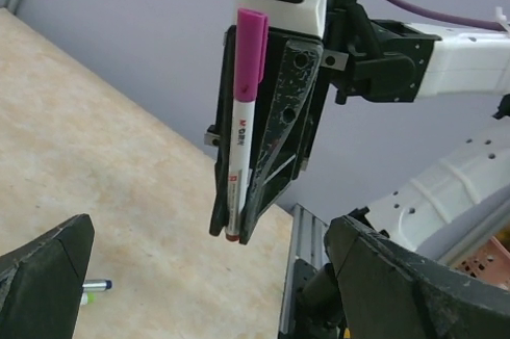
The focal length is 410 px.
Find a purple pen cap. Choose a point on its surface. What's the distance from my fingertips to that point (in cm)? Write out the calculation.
Where the fingertips would meet: pixel (211, 224), depth: about 14.9 cm
Purple pen cap: pixel (251, 23), depth: about 16.6 cm
Ahead = object depth - fingertip depth = 16.6 - 14.9 = 1.7 cm
Right of the fingertips: about 1.6 cm
Down from the fingertips: about -8.0 cm
Straight-line distance = sqrt(ahead^2 + right^2 + down^2) = sqrt(1.7^2 + 1.6^2 + (-8.0)^2) = 8.3 cm
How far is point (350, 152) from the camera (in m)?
0.794
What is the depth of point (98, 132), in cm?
62.5
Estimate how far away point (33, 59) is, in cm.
69.5
